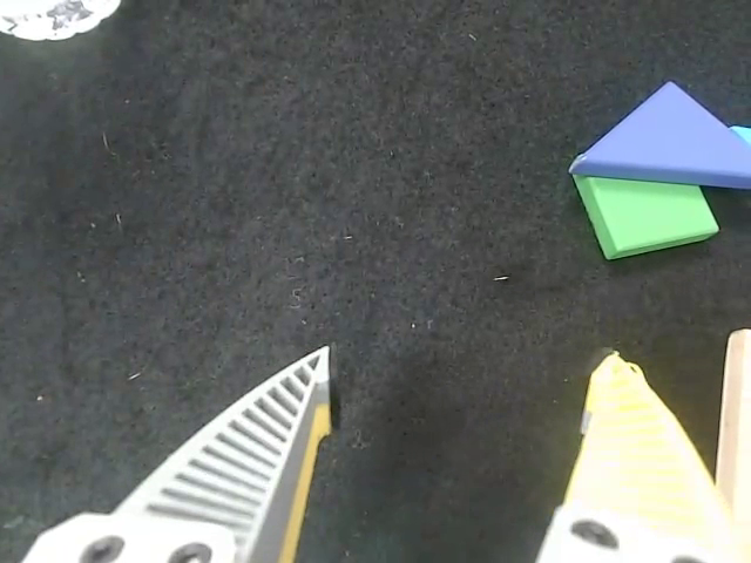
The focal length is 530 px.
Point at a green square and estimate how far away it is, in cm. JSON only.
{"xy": [637, 217], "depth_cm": 16.6}
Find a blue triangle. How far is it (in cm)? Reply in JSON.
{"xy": [669, 140], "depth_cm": 16.5}
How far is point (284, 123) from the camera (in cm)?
18.4
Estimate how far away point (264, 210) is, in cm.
17.4
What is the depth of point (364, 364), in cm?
15.9
